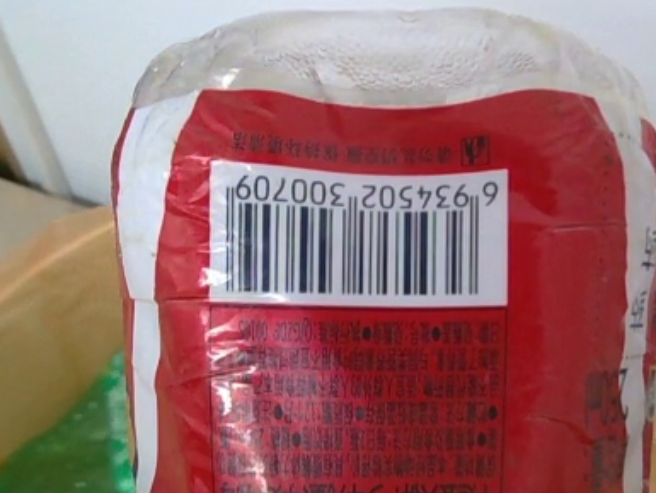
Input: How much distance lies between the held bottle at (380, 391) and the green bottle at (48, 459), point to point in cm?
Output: The direct distance between the held bottle at (380, 391) and the green bottle at (48, 459) works out to 22.6 centimetres.
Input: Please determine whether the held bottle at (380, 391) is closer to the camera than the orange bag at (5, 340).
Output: yes
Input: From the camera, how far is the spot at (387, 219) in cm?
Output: The distance between the lens and the spot at (387, 219) is 6.1 centimetres.
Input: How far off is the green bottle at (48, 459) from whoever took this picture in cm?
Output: The distance between the camera and the green bottle at (48, 459) comes out to 24.9 centimetres.
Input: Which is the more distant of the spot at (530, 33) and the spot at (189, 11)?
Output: Of the spot at (530, 33) and the spot at (189, 11), the one with the larger depth is the spot at (189, 11).
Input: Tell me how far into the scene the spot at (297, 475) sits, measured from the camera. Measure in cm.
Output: Seen from the camera, the spot at (297, 475) lies at a depth of 6.0 centimetres.
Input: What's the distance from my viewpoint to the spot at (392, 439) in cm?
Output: The depth at the spot at (392, 439) is 5.9 centimetres.
